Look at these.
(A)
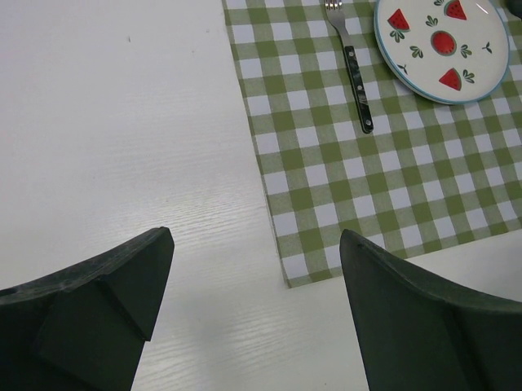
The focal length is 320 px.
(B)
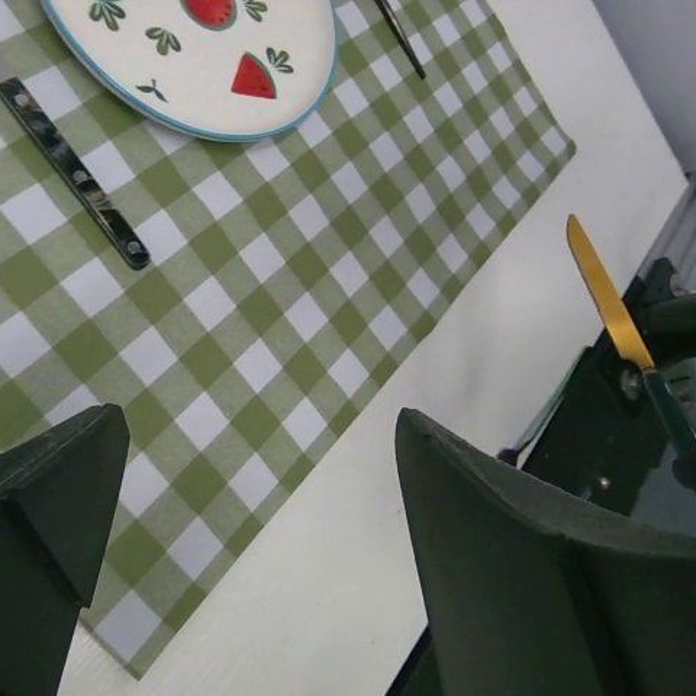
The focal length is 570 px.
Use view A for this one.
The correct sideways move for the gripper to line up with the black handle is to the right.
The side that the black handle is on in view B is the left.
